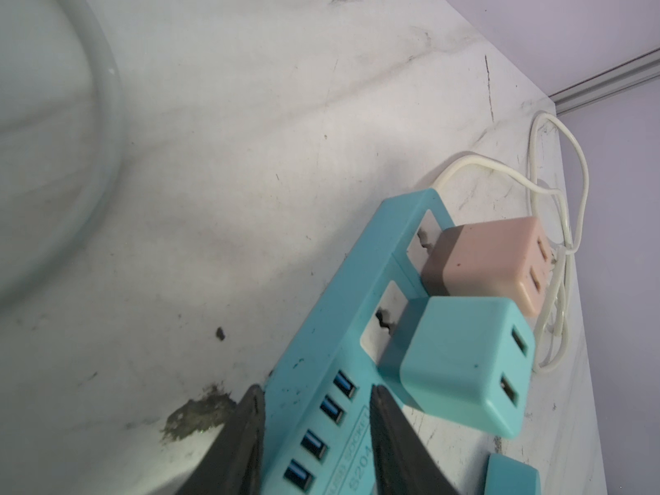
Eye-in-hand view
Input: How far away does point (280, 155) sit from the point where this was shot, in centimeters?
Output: 13.5 cm
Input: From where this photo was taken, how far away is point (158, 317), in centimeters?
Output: 9.8 cm
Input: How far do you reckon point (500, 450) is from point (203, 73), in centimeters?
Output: 33.7 cm
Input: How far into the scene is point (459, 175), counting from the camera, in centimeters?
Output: 24.9 cm
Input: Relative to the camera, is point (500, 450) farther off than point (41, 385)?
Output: Yes
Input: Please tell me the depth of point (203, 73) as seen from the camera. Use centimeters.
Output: 11.6 cm
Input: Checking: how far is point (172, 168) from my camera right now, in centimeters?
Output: 10.5 cm
